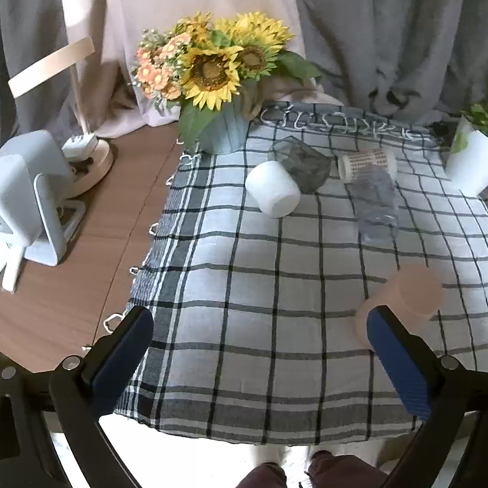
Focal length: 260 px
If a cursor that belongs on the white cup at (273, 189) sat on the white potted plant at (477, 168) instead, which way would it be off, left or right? right
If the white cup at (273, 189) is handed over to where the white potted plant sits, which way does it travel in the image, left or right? right
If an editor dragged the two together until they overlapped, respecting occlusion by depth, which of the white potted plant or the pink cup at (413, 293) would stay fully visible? the pink cup
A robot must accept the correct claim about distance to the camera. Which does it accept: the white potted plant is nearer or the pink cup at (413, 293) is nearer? the pink cup is nearer
